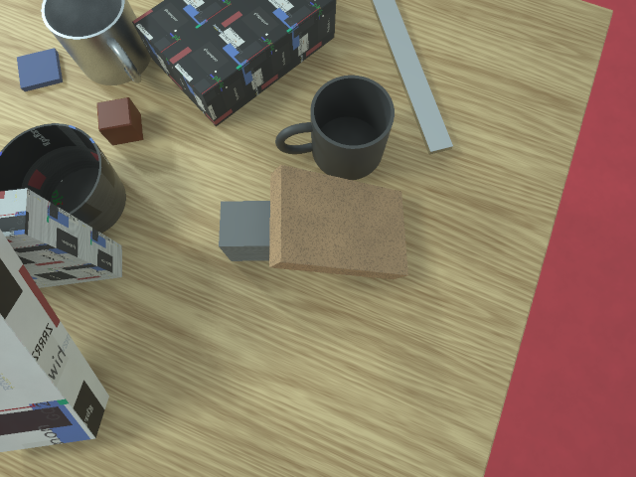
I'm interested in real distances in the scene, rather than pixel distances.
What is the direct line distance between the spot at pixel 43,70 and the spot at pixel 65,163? 14 centimetres.
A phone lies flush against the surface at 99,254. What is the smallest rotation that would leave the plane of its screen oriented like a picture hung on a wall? 0°.
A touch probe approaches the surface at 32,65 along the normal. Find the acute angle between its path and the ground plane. 90°.
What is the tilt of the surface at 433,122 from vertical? 90°.
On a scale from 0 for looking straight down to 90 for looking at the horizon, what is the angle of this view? 16°.
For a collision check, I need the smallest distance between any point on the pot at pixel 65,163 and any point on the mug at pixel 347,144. 17 centimetres.
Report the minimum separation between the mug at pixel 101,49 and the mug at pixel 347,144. 18 centimetres.
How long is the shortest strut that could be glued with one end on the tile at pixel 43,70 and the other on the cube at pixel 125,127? 8 centimetres.
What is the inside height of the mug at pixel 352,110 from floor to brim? 7 centimetres.
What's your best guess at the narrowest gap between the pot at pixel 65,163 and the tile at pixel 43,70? 12 centimetres.
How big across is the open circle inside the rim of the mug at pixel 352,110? 8 centimetres.
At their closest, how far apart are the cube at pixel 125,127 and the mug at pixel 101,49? 2 centimetres.
